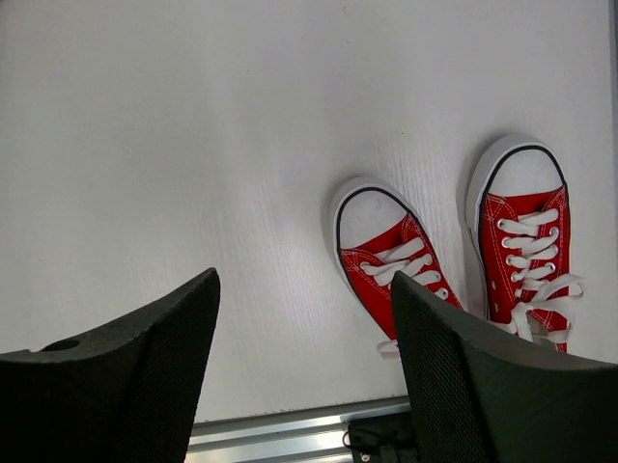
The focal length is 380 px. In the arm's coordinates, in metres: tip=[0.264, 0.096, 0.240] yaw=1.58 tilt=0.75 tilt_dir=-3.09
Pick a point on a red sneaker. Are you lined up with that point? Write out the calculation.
Red sneaker: pixel (518, 219)
Spot straight below the gripper: (316, 220)
Error right in the image ≈ 0.175 m
Error up in the image ≈ 0.007 m
Image right, in the arm's axes = (cos(yaw), sin(yaw)) = (cos(1.58), sin(1.58)) = (-0.009, 1.000)
Image up, in the arm's axes = (-sin(yaw), cos(yaw)) = (-1.000, -0.009)
Move = error right × image right + error up × image up = 0.175 × (-0.009, 1.000) + 0.007 × (-1.000, -0.009) = (-0.009, 0.175) m
New position = tip + move = (0.264, 0.096) + (-0.009, 0.175) = (0.255, 0.271) m
Distance to move = √((-0.009)² + 0.175²) = 0.175 m
Lined up (within 0.02 m)? 0.175 ≥ 0.02, so no
